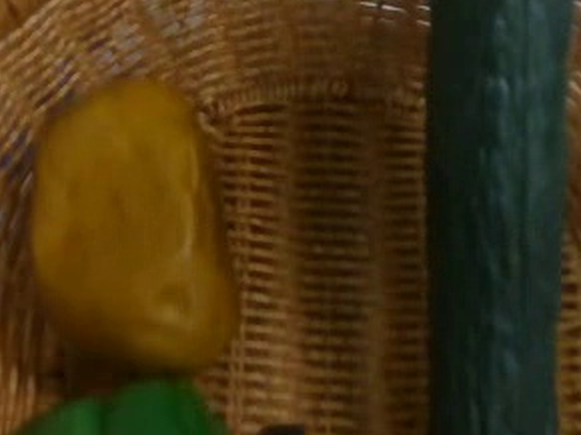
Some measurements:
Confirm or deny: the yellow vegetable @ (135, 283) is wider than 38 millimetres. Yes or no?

yes

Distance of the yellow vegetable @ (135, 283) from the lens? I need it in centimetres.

33.8 centimetres

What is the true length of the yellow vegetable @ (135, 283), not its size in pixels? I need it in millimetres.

86 millimetres

